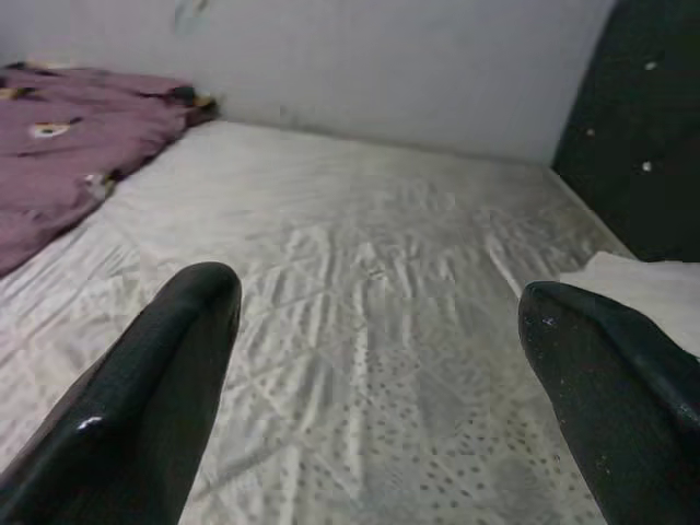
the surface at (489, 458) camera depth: 492 millimetres.
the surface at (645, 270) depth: 618 millimetres.
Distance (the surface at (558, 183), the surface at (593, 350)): 1325 millimetres.
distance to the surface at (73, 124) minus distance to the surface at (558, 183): -179 millimetres.
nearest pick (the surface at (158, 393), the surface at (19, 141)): The surface at (158, 393).
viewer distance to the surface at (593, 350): 76 millimetres.
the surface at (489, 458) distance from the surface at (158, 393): 506 millimetres.
